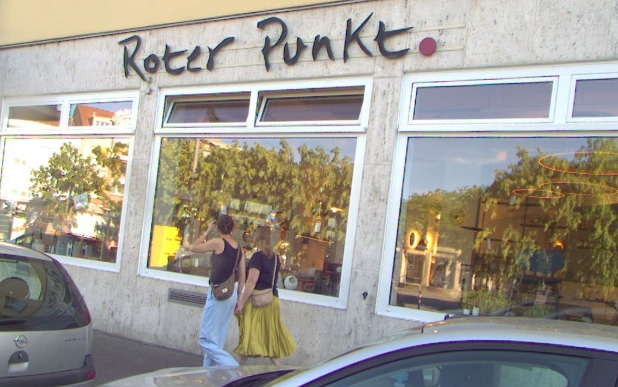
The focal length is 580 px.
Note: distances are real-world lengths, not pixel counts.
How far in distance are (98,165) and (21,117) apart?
4878 millimetres

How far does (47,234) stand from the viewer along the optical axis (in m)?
9.34

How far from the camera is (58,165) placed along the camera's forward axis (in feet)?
36.4

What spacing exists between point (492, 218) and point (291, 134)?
549 inches

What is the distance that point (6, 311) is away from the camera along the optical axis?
343cm

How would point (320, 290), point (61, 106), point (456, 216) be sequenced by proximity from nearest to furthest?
1. point (320, 290)
2. point (61, 106)
3. point (456, 216)

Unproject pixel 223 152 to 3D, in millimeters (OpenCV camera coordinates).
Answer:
(-2300, -1027, 15476)

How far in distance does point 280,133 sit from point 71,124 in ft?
13.1

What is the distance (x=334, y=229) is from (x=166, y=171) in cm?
1968

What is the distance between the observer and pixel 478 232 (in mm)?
11617

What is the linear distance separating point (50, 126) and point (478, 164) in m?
8.24

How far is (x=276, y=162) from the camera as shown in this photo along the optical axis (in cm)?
1603

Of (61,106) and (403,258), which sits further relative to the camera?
(61,106)

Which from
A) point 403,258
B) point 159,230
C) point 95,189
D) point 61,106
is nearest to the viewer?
point 403,258

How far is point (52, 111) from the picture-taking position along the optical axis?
1115cm

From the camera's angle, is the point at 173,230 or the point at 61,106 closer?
the point at 173,230

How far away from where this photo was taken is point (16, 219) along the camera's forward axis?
32.3 feet

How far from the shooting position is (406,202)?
268 inches

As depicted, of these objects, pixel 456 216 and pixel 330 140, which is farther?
pixel 456 216

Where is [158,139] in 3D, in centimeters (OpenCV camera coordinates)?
(-216, -73, 828)

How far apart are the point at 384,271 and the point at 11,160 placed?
7274 millimetres

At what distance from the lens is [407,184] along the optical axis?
6.80 metres

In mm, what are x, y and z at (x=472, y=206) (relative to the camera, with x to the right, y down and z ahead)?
(3165, 265, 11468)
